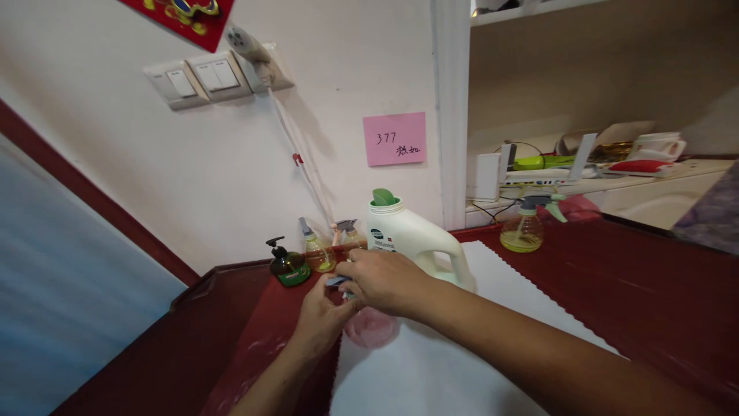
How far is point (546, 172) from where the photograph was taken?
60.1 cm

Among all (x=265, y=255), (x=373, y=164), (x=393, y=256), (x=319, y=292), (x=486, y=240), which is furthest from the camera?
(x=265, y=255)

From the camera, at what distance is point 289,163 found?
1.436ft

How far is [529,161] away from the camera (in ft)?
2.394

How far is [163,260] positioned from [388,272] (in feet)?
2.533

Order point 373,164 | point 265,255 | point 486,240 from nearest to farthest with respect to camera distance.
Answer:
point 373,164
point 486,240
point 265,255

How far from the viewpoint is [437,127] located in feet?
1.322

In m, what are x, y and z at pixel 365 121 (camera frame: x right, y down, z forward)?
(0.005, -0.247, 0.396)

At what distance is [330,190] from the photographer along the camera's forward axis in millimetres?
474

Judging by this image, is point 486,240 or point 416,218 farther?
point 486,240

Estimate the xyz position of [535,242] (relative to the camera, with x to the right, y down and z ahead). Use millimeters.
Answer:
(409, 108, 432)

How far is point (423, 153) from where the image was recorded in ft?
1.415

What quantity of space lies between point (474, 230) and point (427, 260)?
0.304 meters

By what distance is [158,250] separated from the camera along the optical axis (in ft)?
1.865

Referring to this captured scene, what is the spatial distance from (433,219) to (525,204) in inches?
8.25

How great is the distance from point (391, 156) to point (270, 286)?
1.780 ft

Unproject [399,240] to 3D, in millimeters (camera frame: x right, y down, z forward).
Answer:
(58, 71, 294)

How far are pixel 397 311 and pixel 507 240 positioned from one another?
42.0 centimetres

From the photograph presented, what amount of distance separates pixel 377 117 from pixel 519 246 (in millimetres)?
513

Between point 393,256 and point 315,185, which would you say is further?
point 315,185

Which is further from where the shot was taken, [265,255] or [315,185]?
[265,255]

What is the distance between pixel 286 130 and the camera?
376 millimetres

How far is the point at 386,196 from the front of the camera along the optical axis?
0.301 meters
